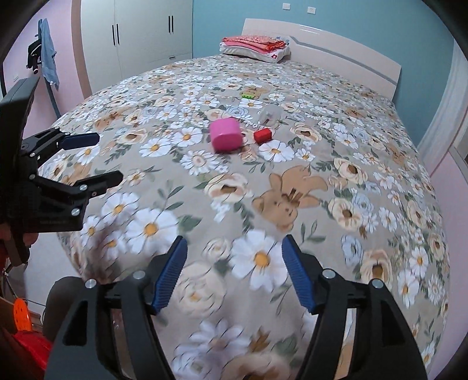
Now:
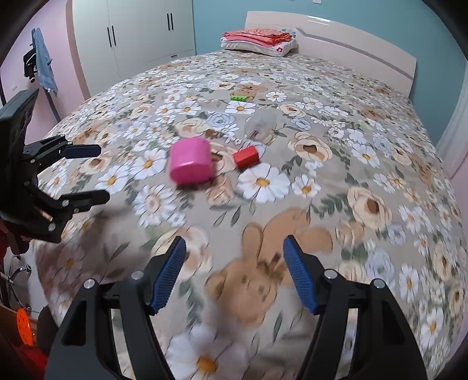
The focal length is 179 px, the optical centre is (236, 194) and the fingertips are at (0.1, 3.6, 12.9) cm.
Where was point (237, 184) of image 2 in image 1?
[259, 152]
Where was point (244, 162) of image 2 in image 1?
[261, 138]
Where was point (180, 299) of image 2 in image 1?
[235, 213]
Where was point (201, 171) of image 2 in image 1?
[235, 140]
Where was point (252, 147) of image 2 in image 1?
[267, 129]
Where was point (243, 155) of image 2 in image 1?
[261, 133]
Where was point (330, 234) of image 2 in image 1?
[325, 181]
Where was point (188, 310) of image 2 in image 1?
[242, 220]
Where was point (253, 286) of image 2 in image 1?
[281, 207]
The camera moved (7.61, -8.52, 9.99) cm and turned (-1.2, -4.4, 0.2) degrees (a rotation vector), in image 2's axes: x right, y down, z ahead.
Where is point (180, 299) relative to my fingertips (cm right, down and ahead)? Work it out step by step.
In image 1: (235, 213)
Lens distortion: too large to triangulate
Depth ~ 15.5 cm
Right of the camera ~ -5.8 cm
Down from the camera ~ 10.9 cm
From the fingertips = (right, down, depth) - fingertips = (-5.8, 10.9, 15.5) - (0.1, 3.6, 12.9) = (-5.9, 7.3, 2.6) cm
Between the fingers? no
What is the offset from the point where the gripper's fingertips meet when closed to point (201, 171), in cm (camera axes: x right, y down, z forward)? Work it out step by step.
In image 1: (235, 140)
Lens distortion: small
Without the rotation = (235, 140) rotated by (1.2, 4.4, -0.2) degrees = (249, 136)
Shift in x = 249 - 201 = 48 px
Pixels from centre = 249 - 236 = 13 px
Depth = (focal length * move right - pixels from centre * move ahead) / shift = (179 * 7.61 - 13 * 9.99) / 48 = (1362.19 - 129.87) / 48 = 1232.32 / 48 = 25.7 cm
Right of the camera ~ -5.2 cm
Down from the camera ~ -3.4 cm
From the fingertips = (right, down, depth) - fingertips = (-5.2, -3.4, 25.7) - (0.1, 3.6, 12.9) = (-5.3, -7.0, 12.8) cm
Between the fingers? no
